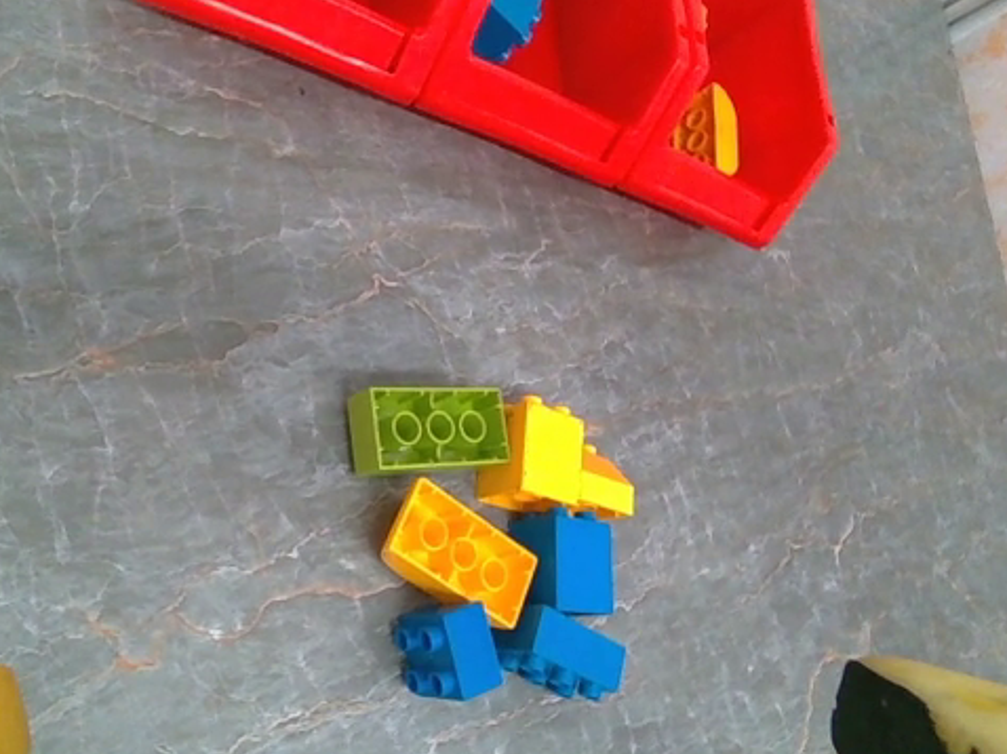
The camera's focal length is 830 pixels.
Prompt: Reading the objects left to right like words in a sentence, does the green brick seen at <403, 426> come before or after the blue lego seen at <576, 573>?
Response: before

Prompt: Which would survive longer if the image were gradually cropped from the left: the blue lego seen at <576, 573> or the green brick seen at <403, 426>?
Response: the blue lego

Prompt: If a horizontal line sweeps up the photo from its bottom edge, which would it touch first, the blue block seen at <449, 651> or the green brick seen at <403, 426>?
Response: the blue block

